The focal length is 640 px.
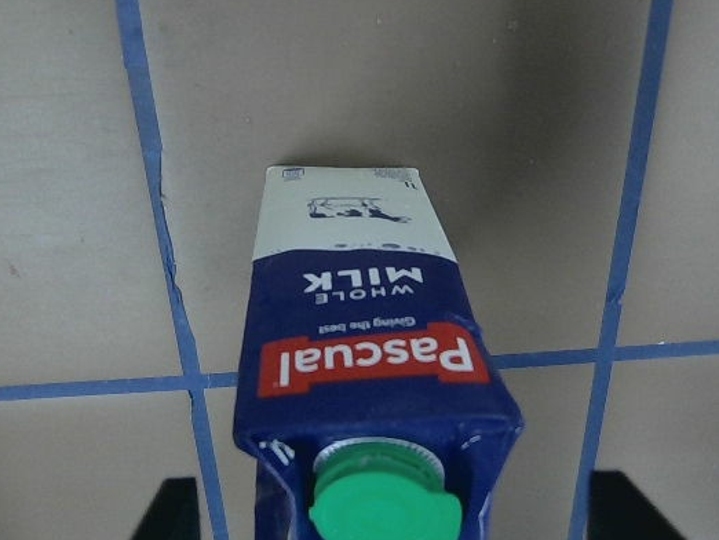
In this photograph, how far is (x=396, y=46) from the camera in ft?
0.95

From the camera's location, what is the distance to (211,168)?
0.31 m

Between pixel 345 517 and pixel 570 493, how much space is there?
32.0 cm

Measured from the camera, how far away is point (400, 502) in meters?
0.15

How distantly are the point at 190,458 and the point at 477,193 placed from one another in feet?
0.77

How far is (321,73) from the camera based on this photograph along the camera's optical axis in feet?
0.96

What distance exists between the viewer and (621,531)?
0.427ft

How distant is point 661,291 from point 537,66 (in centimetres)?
14.8

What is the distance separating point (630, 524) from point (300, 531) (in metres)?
0.07

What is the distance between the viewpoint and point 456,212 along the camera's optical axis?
0.33 metres

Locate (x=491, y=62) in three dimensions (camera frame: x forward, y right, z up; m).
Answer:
(0.294, 0.060, 0.095)

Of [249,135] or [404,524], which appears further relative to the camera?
[249,135]

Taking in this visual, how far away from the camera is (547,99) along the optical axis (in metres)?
0.30

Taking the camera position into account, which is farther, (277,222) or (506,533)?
(506,533)

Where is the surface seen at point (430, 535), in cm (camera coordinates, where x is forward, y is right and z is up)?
(15.6, 1.7, -6.4)

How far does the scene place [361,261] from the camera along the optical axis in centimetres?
20.6

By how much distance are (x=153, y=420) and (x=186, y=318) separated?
7.5 centimetres

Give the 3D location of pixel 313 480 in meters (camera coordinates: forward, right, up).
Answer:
(0.157, -0.011, -0.051)

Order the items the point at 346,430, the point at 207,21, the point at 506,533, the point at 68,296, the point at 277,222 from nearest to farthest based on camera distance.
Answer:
the point at 346,430, the point at 277,222, the point at 207,21, the point at 68,296, the point at 506,533

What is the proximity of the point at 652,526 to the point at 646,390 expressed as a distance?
294 mm

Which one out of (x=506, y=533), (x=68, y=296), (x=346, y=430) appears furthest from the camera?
(x=506, y=533)

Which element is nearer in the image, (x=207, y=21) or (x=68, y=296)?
(x=207, y=21)

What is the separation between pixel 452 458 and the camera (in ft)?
0.51
